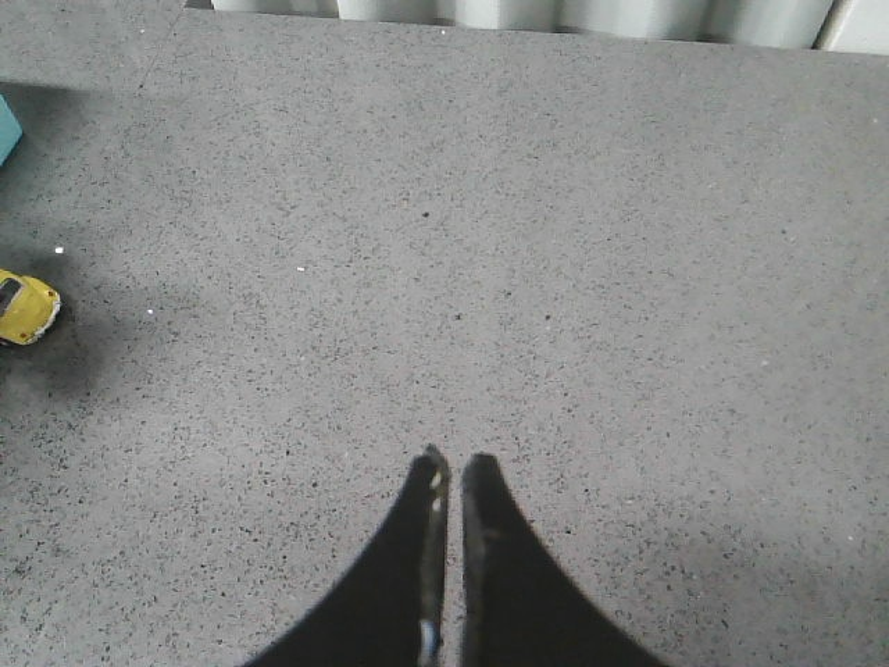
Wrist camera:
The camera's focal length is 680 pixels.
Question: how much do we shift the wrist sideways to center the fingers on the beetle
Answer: left: 26.7 cm

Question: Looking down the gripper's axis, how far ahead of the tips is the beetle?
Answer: 31.8 cm

